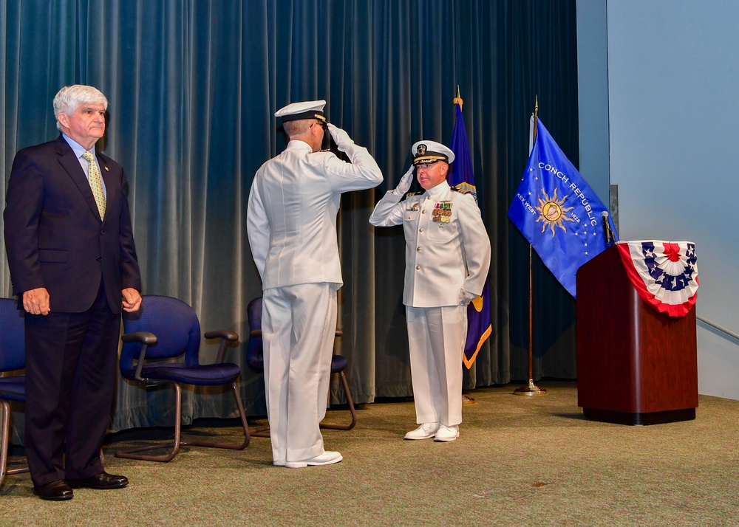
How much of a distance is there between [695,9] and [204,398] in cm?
488

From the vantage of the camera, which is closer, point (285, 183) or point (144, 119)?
point (285, 183)

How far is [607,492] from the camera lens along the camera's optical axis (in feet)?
9.08

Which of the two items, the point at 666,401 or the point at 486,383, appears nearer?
the point at 666,401

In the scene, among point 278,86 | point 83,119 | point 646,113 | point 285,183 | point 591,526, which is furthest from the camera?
point 646,113

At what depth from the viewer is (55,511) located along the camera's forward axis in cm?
260

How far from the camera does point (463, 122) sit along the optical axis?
5.82 meters

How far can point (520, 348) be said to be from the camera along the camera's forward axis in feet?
21.1

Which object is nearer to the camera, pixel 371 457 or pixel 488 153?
pixel 371 457

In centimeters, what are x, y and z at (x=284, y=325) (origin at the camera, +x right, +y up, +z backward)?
(-41, -30, -341)

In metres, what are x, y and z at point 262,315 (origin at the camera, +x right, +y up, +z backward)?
(-0.53, -0.26, -3.46)

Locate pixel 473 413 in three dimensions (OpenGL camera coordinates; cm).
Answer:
(73, -106, -493)

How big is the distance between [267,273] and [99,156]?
0.94 meters

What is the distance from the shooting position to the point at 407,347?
5605 mm

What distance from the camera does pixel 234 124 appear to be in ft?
15.7

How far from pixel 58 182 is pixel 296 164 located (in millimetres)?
1096

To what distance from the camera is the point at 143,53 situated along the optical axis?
444 cm

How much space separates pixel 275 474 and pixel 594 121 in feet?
17.1

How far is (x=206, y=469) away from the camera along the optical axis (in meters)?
3.27

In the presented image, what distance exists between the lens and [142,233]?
14.3 ft

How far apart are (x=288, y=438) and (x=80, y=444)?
912 millimetres

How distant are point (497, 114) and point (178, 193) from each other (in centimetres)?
320

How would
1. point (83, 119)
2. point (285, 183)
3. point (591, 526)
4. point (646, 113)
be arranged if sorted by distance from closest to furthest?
point (591, 526) < point (83, 119) < point (285, 183) < point (646, 113)
